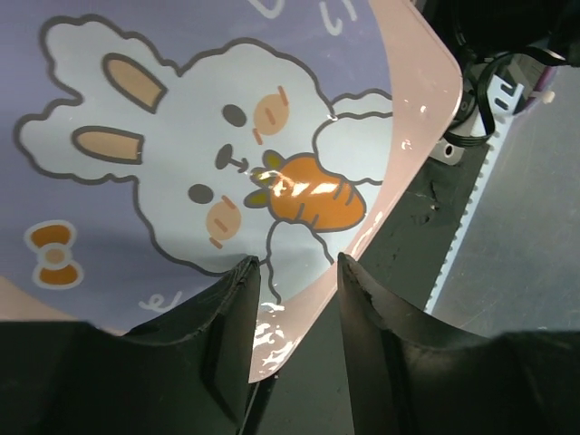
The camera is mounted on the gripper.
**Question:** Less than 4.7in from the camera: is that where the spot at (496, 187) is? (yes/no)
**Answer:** No.

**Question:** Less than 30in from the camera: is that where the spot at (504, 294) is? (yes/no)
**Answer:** Yes.

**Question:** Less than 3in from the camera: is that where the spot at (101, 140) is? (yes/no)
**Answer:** No.

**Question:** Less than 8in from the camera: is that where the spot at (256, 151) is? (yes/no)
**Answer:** Yes.

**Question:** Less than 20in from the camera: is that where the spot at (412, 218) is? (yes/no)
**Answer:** Yes.

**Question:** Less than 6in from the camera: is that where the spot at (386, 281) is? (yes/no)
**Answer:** No.

